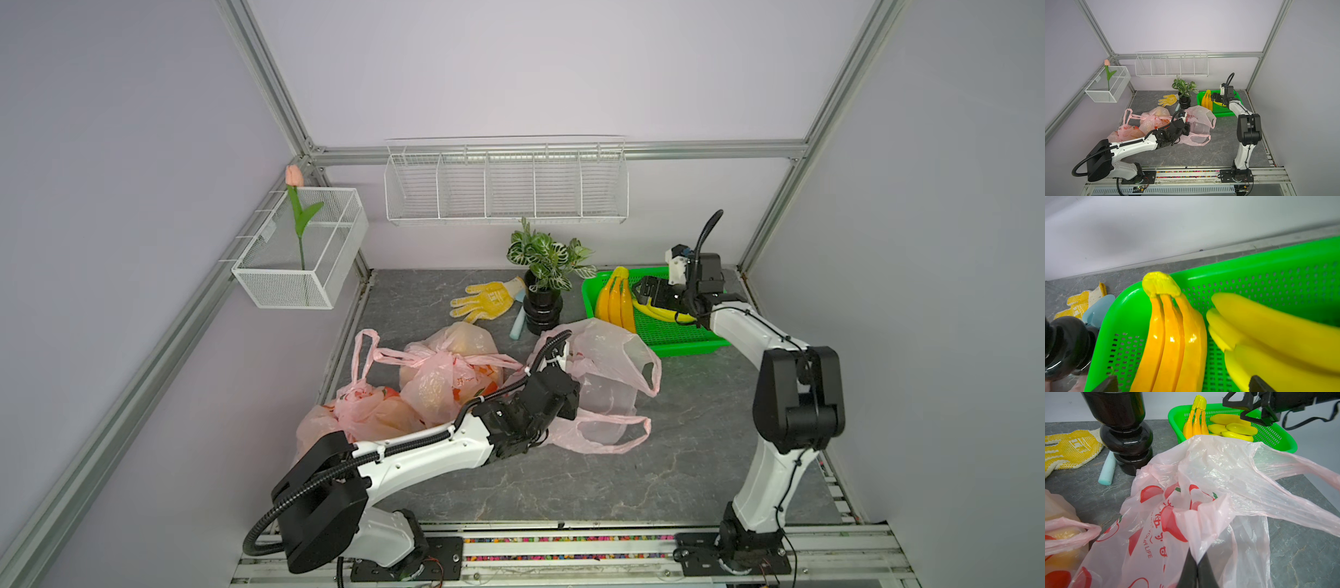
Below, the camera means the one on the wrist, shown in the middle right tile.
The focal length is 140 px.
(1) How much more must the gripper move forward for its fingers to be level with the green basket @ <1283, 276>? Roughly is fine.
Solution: ~9 centimetres
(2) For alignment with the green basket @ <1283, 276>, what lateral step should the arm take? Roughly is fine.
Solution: 11 centimetres right
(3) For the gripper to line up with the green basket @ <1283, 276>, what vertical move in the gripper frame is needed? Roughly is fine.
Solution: 5 centimetres up
